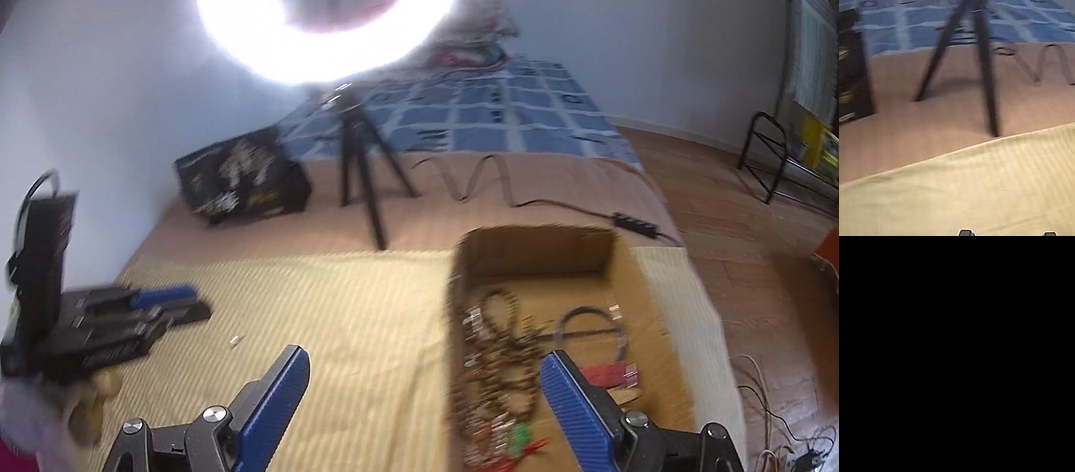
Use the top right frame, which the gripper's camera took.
Need depth of the spot at (839, 187) from the camera. Use inches. Roughly is fine. Don't use digits.
Eleven inches.

Estimate how far from the lens the spot at (974, 180) is. Use inches. Roughly is fine. Don't use digits.
Eleven inches.

Depth reading at the spot at (874, 220)? Use inches. Roughly is fine. Don't use digits.
Ten inches.

Is the spot at (972, 112) less than 20 inches out from the lens? Answer yes or no.
Yes.

Say the depth of the spot at (920, 168). Use inches. Roughly is fine. Don't use digits.
Twelve inches.

camera to the spot at (875, 91) distance pls
Use inches. Roughly is fine. Don't use digits.
Sixteen inches.

